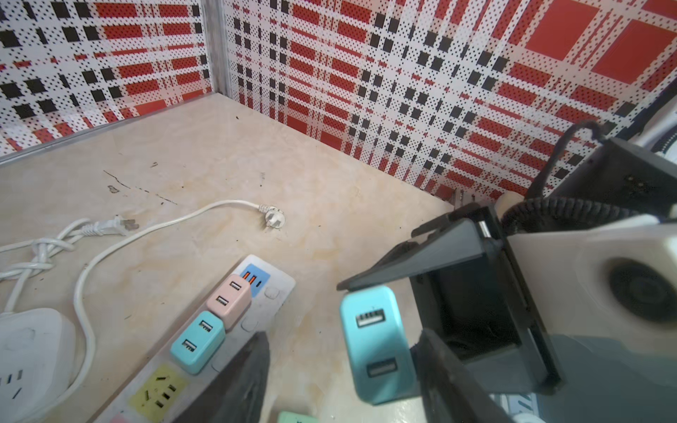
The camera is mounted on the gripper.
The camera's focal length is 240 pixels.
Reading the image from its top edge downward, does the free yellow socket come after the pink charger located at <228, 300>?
yes
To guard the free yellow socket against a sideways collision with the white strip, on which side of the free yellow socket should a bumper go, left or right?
right
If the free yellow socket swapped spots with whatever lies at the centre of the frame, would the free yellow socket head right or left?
right
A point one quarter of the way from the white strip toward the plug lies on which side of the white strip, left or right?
right
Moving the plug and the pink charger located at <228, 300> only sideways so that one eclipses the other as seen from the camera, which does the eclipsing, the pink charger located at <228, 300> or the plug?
the plug
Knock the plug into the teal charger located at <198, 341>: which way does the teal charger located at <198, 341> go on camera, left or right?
left
